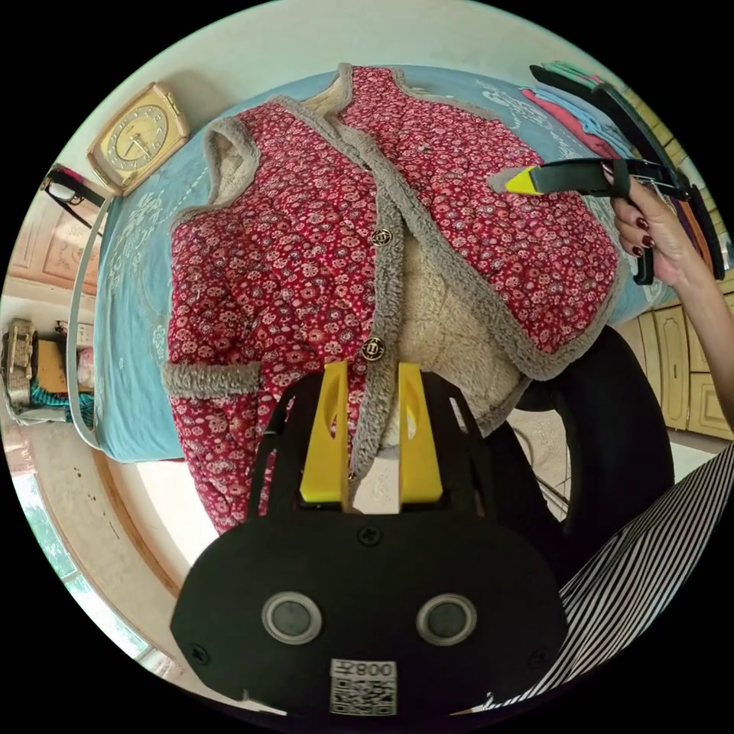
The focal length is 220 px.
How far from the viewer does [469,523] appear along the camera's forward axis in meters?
0.05

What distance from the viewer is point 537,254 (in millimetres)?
195

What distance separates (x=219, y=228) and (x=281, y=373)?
22.5cm

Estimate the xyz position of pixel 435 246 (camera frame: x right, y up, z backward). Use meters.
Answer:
(0.078, 0.146, -0.216)

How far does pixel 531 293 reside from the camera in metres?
0.20

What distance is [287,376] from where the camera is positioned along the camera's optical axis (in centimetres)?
21.0

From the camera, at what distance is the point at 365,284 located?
0.22 metres

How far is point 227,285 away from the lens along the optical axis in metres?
0.22

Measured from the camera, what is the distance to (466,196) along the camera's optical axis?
0.700 feet

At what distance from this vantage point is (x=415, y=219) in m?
0.21

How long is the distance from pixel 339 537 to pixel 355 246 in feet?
0.85

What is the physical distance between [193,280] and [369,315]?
223 mm

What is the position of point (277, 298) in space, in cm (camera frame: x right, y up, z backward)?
(-10.4, 8.6, -22.6)

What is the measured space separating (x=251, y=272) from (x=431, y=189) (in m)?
0.26

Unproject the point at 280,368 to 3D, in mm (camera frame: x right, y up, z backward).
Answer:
(-91, 5, -213)

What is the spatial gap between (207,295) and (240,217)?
132 millimetres

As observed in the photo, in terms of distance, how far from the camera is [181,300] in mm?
188

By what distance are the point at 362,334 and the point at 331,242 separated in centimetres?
11.7
